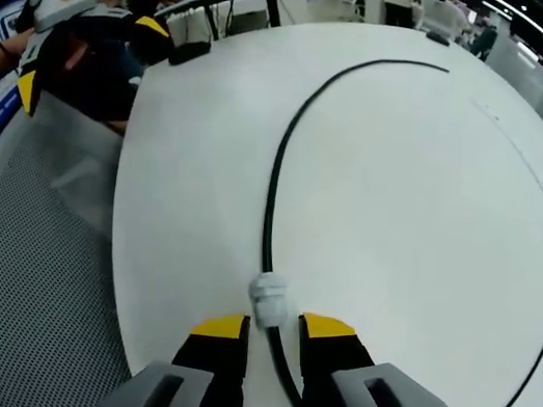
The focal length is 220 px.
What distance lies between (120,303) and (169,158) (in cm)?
15.1

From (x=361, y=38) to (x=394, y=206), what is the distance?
1.537 ft

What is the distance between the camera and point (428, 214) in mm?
148

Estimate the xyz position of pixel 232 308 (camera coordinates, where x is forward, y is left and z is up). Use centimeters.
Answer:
(13.0, 2.5, -6.9)

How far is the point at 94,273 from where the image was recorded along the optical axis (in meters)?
0.164

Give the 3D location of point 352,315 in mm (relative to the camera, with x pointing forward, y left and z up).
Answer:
(120, -52, -70)

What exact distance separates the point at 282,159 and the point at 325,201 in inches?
2.18

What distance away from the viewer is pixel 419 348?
0.321 ft

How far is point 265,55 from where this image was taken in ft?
1.094

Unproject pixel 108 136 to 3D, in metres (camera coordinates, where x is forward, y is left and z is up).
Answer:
(0.254, 0.244, 0.104)

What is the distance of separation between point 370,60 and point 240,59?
0.233 metres

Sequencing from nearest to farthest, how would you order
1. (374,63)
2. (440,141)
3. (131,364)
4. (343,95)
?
1. (131,364)
2. (440,141)
3. (343,95)
4. (374,63)

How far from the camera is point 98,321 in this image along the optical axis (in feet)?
0.449

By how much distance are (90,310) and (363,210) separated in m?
0.262

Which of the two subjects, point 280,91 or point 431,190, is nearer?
point 431,190

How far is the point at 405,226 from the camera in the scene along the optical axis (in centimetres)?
14.6

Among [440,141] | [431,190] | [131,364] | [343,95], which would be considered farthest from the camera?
[343,95]

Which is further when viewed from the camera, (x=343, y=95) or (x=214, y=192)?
(x=343, y=95)

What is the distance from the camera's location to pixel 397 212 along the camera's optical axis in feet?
0.502

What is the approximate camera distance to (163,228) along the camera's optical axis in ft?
0.548

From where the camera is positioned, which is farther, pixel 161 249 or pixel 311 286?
pixel 161 249

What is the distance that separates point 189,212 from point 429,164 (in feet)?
0.749

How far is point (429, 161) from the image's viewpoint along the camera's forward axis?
0.579ft
